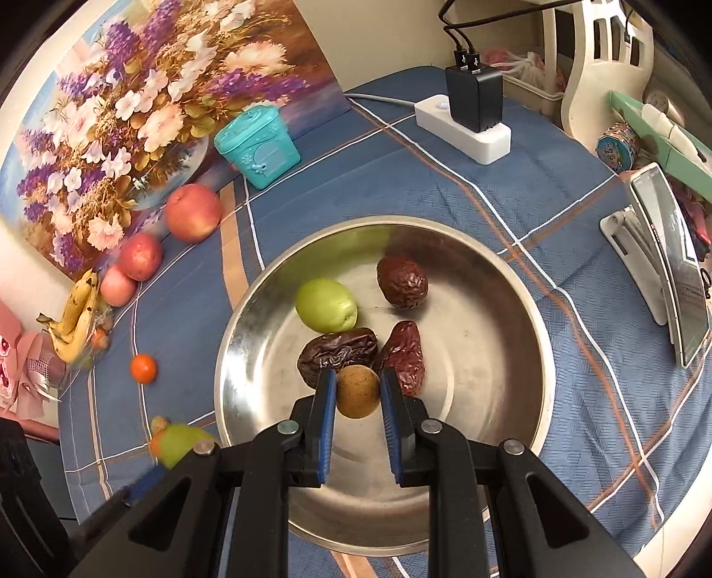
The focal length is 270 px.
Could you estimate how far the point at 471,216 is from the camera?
195 mm

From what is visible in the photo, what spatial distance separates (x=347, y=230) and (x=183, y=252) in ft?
0.83

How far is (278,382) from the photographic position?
0.662 ft

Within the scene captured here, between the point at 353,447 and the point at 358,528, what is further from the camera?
the point at 353,447

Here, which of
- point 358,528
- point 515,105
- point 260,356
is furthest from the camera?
point 515,105

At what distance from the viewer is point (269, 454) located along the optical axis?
0.06m

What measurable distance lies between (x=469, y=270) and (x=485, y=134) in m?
0.15

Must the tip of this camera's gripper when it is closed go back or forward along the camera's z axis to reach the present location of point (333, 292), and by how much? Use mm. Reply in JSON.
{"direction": "forward", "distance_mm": 52}

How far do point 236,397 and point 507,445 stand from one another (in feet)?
0.60

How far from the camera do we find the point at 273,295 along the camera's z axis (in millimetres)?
208

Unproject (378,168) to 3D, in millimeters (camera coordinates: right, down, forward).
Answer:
(23, -137, 248)

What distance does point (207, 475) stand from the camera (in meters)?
0.05

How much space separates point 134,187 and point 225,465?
416 millimetres

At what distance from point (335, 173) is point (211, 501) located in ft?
0.94

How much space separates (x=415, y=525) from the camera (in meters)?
0.12

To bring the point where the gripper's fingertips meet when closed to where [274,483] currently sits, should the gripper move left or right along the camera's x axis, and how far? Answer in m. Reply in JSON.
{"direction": "left", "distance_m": 0.020}

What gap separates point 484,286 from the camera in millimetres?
162

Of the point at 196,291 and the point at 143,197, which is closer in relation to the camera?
the point at 196,291

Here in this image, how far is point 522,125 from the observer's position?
0.22 metres

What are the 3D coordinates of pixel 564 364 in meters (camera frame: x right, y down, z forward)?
(0.140, 0.039, 0.139)

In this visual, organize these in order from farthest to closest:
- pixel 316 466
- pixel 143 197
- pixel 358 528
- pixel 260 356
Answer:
pixel 143 197, pixel 260 356, pixel 358 528, pixel 316 466

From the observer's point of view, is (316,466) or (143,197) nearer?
(316,466)

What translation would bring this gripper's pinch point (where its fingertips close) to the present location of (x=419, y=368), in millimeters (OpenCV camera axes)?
(36, 0, 24)

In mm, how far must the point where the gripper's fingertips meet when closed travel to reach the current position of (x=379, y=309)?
79

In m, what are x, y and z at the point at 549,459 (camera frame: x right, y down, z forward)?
(0.124, 0.098, 0.120)

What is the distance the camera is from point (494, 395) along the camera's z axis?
14.9 centimetres

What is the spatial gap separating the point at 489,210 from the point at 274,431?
0.21 metres
